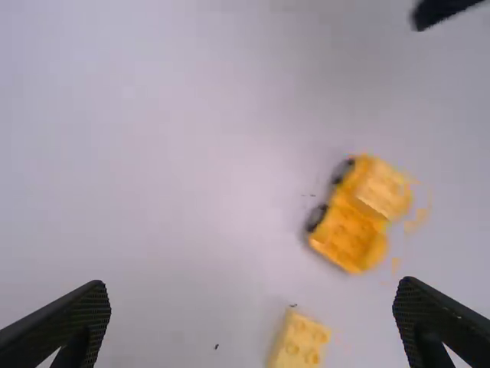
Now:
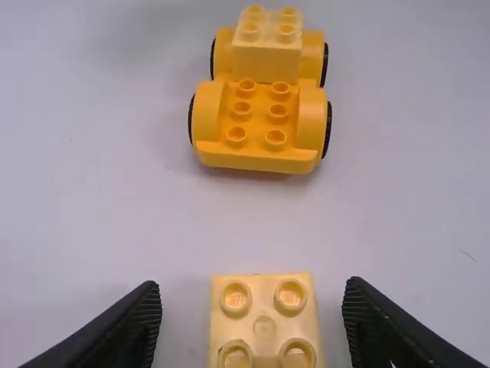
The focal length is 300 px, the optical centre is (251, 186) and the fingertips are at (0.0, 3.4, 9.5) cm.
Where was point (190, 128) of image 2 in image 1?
[312, 227]
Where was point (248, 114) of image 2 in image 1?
[343, 235]
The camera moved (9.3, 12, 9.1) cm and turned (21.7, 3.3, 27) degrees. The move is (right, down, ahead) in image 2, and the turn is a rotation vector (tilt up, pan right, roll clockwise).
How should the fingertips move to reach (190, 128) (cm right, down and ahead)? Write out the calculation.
In image 1: (312, 227)
Lens distortion: small
Without the rotation = (312, 227) rotated by (-21.7, -3.3, -27) degrees = (342, 316)
Shift in y = 316 − 128 = 188 px
Pixels from centre = 316 − 186 = 130 px
Depth = (focal length × move down − pixels from centre × move ahead) ÷ shift = (300 × 12 − 130 × 9.1) ÷ 188 = (3600 − 1183) ÷ 188 = 2417 ÷ 188 = 12.9 cm
Right of the camera = (x − centre x) × depth ÷ focal length = (190 − 251) × 12.9 ÷ 300 = -2.6 cm
Down from the camera = (y − centre y) × depth ÷ focal length = (128 − 186) × 12.9 ÷ 300 = -2.5 cm
From the fingertips = (right, down, depth) − fingertips = (-2.6, -2.5, 12.9) − (0.0, 3.4, 9.5) = (-2.6, -5.9, 3.4) cm
Would closing now pinch that exact spot? no
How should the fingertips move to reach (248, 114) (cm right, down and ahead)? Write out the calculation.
In image 1: (343, 235)
Lens distortion: small
Without the rotation = (343, 235) rotated by (-21.7, -3.3, -27) degrees = (375, 307)
Shift in y = 307 − 114 = 193 px
Pixels from centre = 307 − 186 = 121 px
Depth = (focal length × move down − pixels from centre × move ahead) ÷ shift = (300 × 12 − 121 × 9.1) ÷ 193 = (3600 − 1101.1) ÷ 193 = 2498.9 ÷ 193 = 12.9 cm
Right of the camera = (x − centre x) × depth ÷ focal length = (248 − 251) × 12.9 ÷ 300 = -0.1 cm
Down from the camera = (y − centre y) × depth ÷ focal length = (114 − 186) × 12.9 ÷ 300 = -3.1 cm
From the fingertips = (right, down, depth) − fingertips = (-0.1, -3.1, 12.9) − (0.0, 3.4, 9.5) = (-0.1, -6.5, 3.4) cm
Would closing now pinch that exact spot? no
